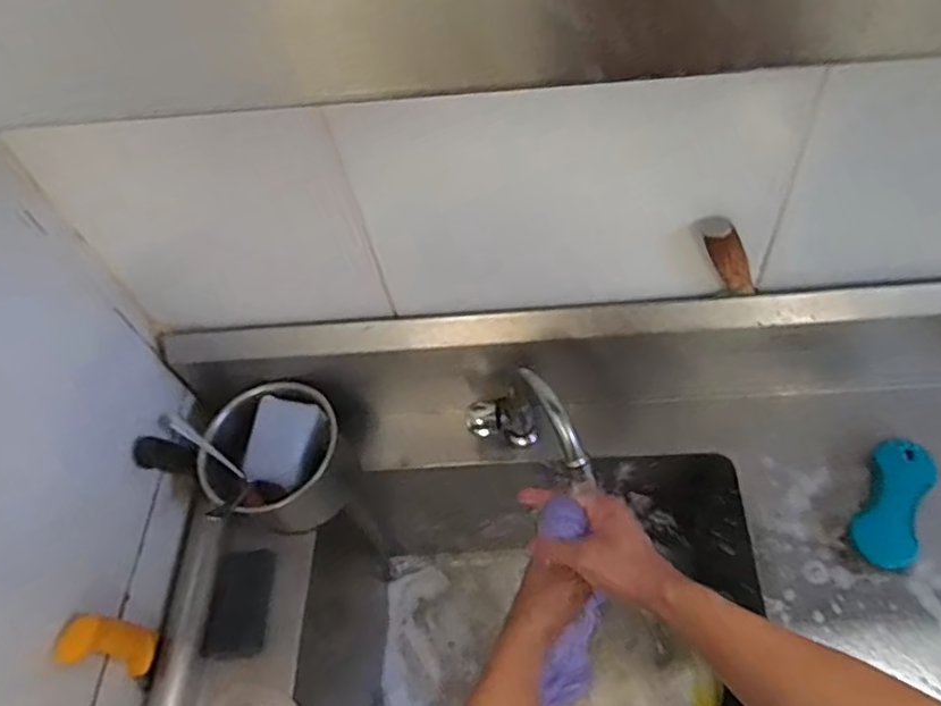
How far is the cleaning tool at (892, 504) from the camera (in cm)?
76.4
